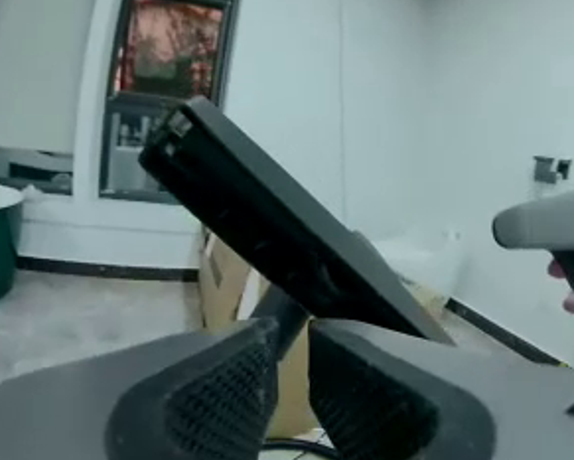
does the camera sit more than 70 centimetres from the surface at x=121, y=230 Yes.
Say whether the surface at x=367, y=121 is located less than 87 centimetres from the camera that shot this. No.
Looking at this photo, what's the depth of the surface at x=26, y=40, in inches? 48.2 inches.
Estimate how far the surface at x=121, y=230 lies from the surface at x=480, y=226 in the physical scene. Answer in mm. 2202 millimetres.
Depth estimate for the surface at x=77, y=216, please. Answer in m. 1.547 metres.
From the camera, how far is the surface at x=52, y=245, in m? 1.541 metres.
